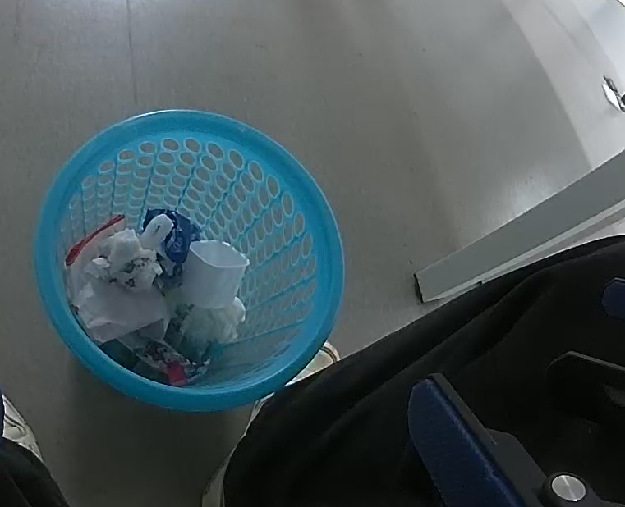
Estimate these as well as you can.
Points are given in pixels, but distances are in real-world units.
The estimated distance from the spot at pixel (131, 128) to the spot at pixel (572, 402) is 40.7cm.
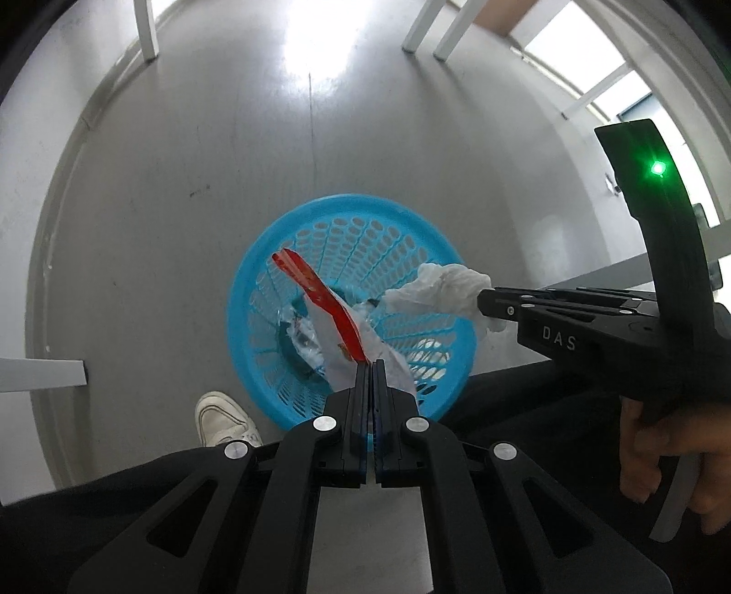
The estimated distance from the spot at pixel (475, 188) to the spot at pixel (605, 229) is 93.4cm.
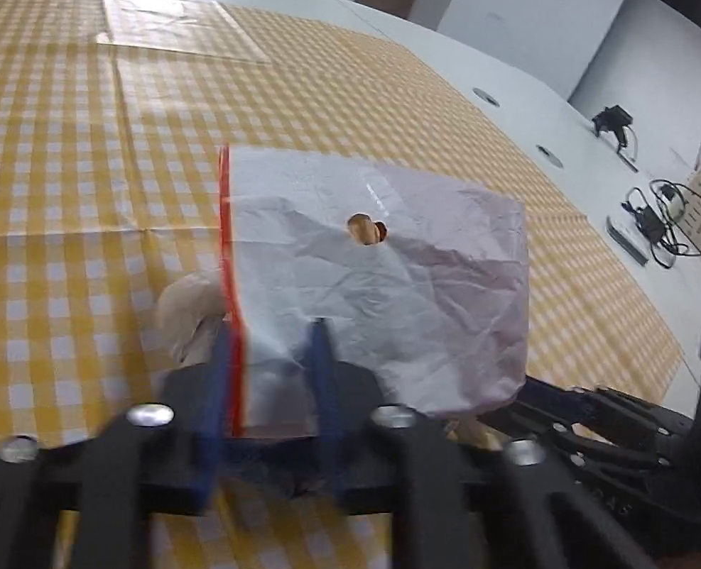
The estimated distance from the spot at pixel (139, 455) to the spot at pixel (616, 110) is 171.8cm.
